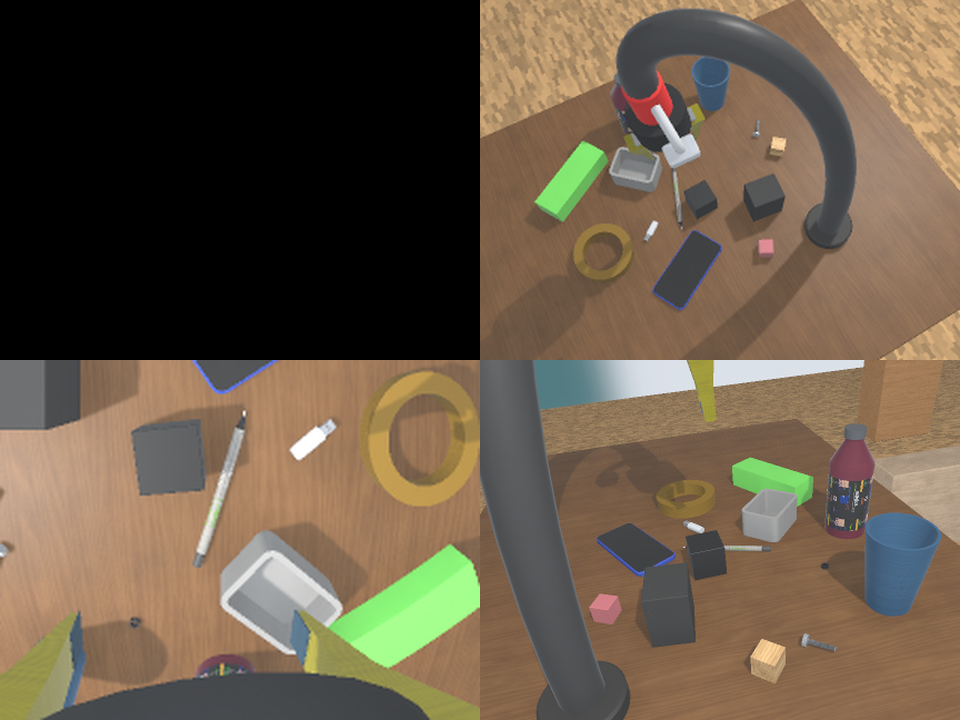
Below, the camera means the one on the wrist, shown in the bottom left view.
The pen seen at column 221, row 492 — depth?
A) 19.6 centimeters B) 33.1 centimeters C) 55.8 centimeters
B)
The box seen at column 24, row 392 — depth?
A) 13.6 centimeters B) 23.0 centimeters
B)
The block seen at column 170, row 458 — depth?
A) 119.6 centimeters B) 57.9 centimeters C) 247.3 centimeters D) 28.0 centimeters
D)
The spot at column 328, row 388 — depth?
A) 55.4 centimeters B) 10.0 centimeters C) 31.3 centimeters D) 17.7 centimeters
C)
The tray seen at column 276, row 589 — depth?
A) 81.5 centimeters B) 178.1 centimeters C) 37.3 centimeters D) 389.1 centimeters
C)
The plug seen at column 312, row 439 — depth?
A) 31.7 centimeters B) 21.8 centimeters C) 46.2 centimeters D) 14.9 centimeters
A)
